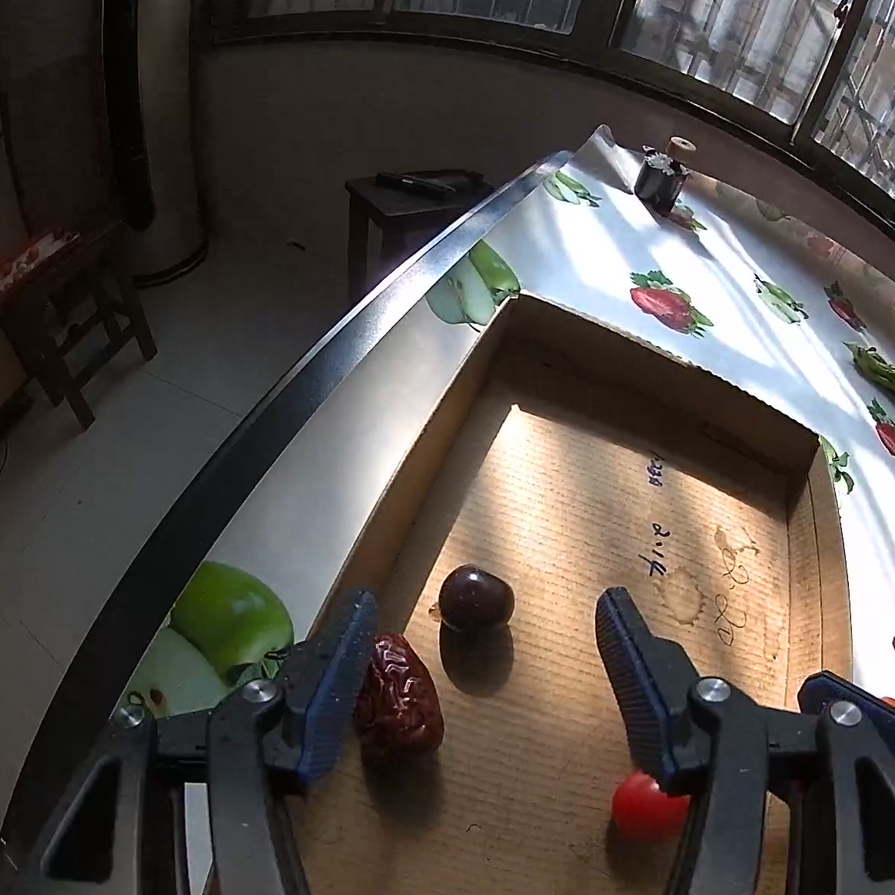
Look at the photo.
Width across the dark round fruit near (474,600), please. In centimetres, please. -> 2.6
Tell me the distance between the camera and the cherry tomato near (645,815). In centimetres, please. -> 11.9
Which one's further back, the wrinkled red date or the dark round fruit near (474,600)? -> dark round fruit
